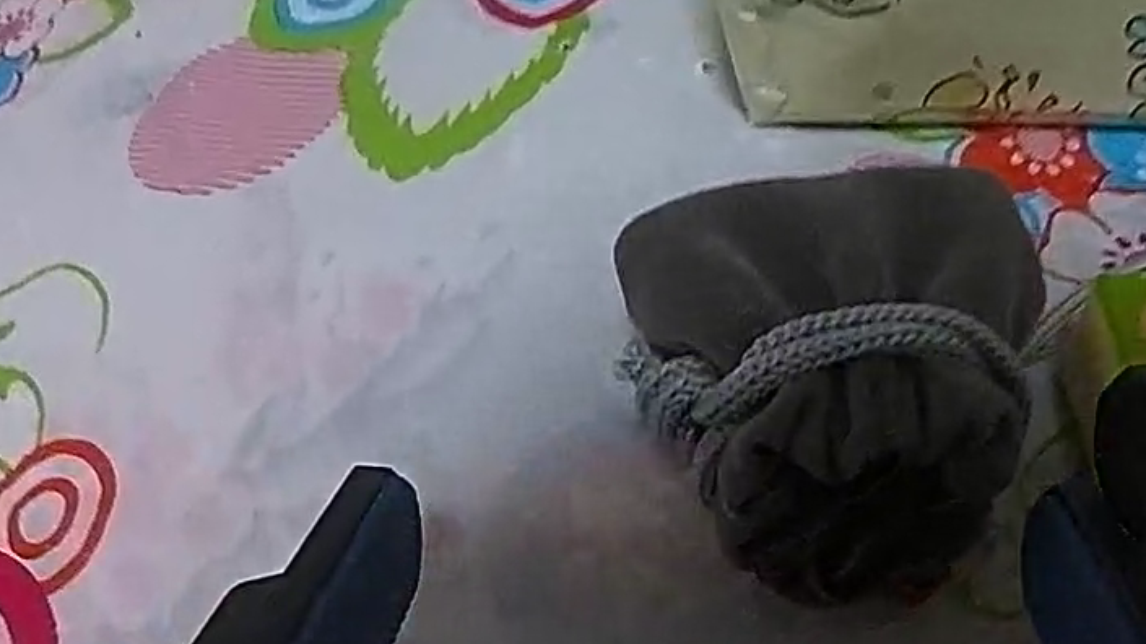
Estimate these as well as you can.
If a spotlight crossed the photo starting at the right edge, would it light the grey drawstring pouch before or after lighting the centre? before
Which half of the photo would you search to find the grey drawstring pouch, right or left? right
